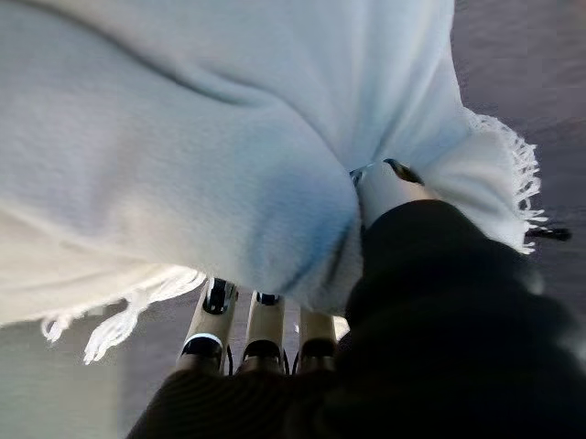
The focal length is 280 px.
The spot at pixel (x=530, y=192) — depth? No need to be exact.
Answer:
59 cm
